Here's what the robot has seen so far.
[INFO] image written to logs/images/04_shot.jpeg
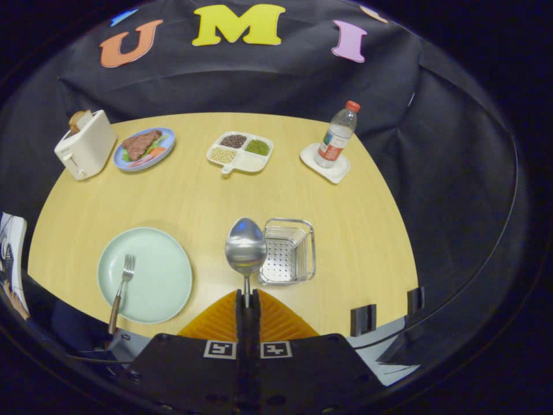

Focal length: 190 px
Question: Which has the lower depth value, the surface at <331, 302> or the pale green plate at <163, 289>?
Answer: The pale green plate at <163, 289>.

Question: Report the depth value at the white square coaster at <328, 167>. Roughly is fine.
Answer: 0.49 metres.

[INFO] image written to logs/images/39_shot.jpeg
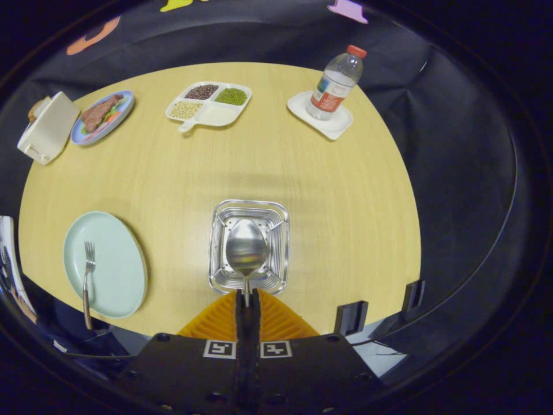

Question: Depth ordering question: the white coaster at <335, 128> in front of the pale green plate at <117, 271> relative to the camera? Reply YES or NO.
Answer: NO.

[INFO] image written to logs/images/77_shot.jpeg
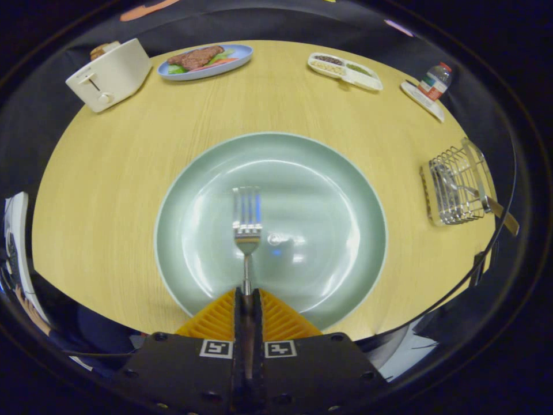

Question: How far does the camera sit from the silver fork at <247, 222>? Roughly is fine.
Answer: 0.16 metres.

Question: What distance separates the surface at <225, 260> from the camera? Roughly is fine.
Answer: 0.15 metres.

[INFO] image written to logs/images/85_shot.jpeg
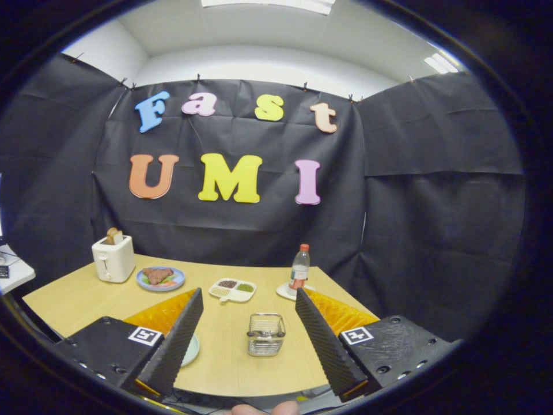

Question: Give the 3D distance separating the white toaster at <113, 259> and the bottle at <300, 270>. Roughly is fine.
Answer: 0.66 metres.

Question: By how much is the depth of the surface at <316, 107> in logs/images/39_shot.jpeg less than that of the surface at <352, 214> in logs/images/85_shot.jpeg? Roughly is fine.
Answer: 0.85 metres.

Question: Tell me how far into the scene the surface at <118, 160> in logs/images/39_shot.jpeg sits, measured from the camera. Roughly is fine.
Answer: 0.25 metres.

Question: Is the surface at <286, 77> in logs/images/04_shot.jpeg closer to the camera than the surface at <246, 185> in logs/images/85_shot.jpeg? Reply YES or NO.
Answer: YES.

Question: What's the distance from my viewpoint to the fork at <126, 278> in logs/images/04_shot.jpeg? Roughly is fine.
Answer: 0.23 metres.

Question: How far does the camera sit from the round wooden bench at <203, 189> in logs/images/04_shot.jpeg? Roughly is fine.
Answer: 0.40 metres.

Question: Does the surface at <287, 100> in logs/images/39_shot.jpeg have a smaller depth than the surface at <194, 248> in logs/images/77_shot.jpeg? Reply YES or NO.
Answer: NO.

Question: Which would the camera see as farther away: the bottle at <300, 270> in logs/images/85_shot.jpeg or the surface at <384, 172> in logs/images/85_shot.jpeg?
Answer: The surface at <384, 172> in logs/images/85_shot.jpeg.

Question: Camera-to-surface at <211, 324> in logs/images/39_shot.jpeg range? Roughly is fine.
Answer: 0.08 metres.

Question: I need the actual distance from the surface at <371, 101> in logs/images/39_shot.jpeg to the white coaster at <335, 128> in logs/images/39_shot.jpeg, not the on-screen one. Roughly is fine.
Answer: 0.72 metres.

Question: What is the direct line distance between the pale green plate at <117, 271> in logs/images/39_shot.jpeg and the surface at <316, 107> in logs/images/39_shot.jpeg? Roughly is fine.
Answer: 0.50 metres.

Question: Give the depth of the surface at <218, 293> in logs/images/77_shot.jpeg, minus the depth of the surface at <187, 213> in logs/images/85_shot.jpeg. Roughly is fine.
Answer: -0.83 metres.

